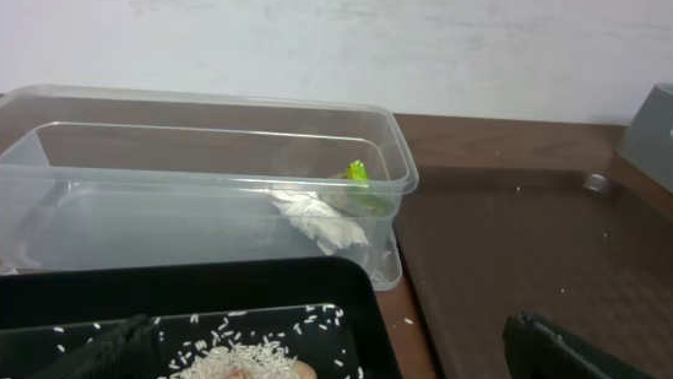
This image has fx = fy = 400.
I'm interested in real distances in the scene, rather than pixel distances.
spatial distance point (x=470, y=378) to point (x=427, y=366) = 2.8 cm
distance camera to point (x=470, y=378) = 25.7 cm
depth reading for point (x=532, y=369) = 8.5 cm
